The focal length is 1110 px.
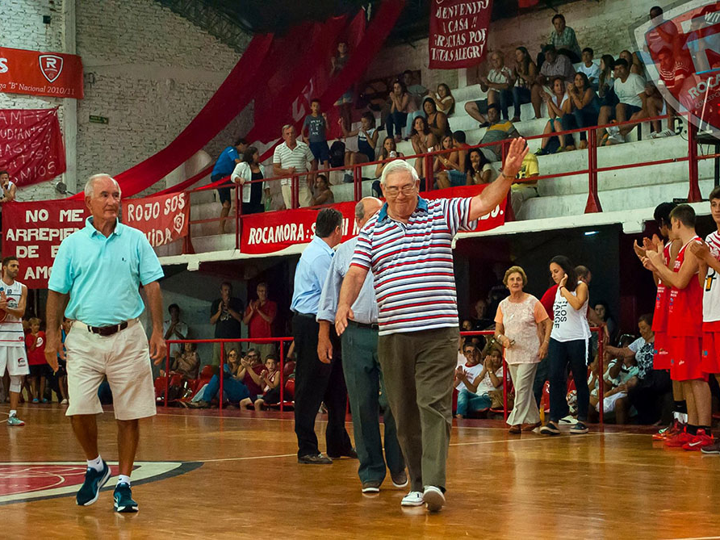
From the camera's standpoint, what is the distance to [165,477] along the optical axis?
7.33 metres

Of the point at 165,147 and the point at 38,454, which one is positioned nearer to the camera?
the point at 38,454

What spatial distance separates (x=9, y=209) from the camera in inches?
754

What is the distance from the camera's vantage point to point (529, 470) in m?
7.46

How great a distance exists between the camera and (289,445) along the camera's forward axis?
9.78 meters

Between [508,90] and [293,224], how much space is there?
456 cm

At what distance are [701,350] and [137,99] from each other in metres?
17.2

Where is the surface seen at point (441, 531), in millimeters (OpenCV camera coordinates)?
(368, 1175, 4970)

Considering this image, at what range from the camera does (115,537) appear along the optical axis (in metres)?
4.92

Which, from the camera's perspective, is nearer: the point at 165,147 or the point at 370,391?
the point at 370,391

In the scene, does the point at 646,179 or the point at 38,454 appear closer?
the point at 38,454

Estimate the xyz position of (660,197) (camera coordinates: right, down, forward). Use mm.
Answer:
(3627, -876, 13320)

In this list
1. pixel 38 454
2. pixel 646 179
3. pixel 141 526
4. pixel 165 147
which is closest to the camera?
pixel 141 526

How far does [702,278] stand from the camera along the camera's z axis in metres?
8.40

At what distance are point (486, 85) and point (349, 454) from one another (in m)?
11.5

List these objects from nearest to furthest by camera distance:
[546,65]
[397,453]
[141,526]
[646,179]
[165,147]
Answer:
[141,526]
[397,453]
[646,179]
[546,65]
[165,147]

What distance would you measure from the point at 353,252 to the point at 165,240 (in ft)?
38.9

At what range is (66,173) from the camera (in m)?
22.6

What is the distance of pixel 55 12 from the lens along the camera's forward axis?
22.6m

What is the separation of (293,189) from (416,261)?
38.9 ft

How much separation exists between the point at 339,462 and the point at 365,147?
1125cm

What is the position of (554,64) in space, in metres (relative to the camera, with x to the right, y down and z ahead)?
(3.10, -3.28, 17.63)

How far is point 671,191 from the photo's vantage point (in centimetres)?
1319
